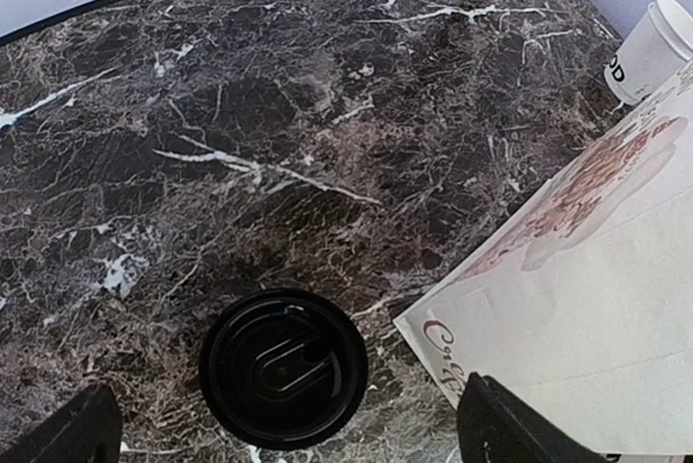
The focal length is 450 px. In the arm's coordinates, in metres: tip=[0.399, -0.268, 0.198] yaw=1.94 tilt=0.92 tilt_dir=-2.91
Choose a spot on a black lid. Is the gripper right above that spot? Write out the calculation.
Black lid: at (284, 355)
Going straight down, the gripper lands at: (243, 401)
Gap right in the picture ≈ 0.023 m
Gap up in the picture ≈ 0.026 m
Picture right, in the arm's axes = (cos(yaw), sin(yaw)) = (cos(1.94), sin(1.94)) = (-0.361, 0.933)
Picture up, in the arm's axes = (-sin(yaw), cos(yaw)) = (-0.933, -0.361)
Move = gap right × picture right + gap up × picture up = 0.023 × (-0.361, 0.933) + 0.026 × (-0.933, -0.361) = (-0.033, 0.012) m
Goal = tip + move = (0.399, -0.268) + (-0.033, 0.012) = (0.366, -0.256) m
Distance to move = √((-0.033)² + 0.012²) = 0.035 m
Lined up (within 0.02 m)? 0.035 ≥ 0.02, so no
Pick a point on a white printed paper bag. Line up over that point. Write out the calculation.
White printed paper bag: at (580, 305)
Going straight down, the gripper lands at: (243, 401)
Gap right in the picture ≈ 0.119 m
Gap up in the picture ≈ 0.024 m
Picture right, in the arm's axes = (cos(yaw), sin(yaw)) = (cos(1.94), sin(1.94)) = (-0.361, 0.933)
Picture up, in the arm's axes = (-sin(yaw), cos(yaw)) = (-0.933, -0.361)
Move = gap right × picture right + gap up × picture up = 0.119 × (-0.361, 0.933) + 0.024 × (-0.933, -0.361) = (-0.065, 0.102) m
Goal = tip + move = (0.399, -0.268) + (-0.065, 0.102) = (0.334, -0.166) m
Distance to move = √((-0.065)² + 0.102²) = 0.121 m
Lined up to begin with (within 0.02 m)? 0.121 ≥ 0.02, so no
